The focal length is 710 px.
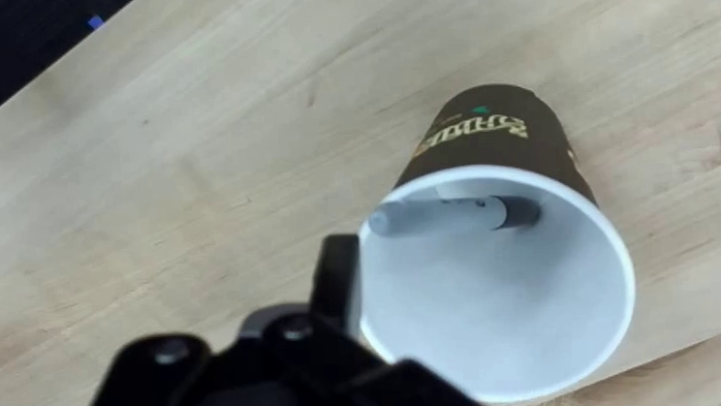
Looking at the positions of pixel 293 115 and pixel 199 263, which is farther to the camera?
pixel 199 263

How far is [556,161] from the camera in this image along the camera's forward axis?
0.218 m

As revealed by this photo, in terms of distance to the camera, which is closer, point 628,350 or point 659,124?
point 659,124

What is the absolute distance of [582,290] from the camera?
9.70 inches

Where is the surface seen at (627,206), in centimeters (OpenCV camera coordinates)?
(12.0, 0.2, 31.1)

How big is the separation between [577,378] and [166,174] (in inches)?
8.60

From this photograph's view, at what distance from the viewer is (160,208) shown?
362mm

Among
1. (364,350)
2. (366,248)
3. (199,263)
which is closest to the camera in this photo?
(364,350)

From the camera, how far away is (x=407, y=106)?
30.9 cm

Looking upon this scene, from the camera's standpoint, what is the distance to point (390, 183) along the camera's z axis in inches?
13.07

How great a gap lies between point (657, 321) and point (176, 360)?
28.9 centimetres

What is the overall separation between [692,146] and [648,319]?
93 mm

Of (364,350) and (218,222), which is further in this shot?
(218,222)

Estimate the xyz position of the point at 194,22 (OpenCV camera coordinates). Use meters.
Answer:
(-0.071, -0.077, 0.310)

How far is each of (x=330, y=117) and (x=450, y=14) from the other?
71mm

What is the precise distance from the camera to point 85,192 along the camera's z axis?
367 millimetres

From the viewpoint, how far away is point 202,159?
0.343 metres

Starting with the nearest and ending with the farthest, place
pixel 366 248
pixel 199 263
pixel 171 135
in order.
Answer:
pixel 366 248 → pixel 171 135 → pixel 199 263

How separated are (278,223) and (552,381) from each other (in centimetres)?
16.8

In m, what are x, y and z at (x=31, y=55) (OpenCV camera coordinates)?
(-0.601, -0.272, 1.357)

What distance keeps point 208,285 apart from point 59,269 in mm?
82

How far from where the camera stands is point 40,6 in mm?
1306

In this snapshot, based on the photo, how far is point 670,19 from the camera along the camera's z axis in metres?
0.269
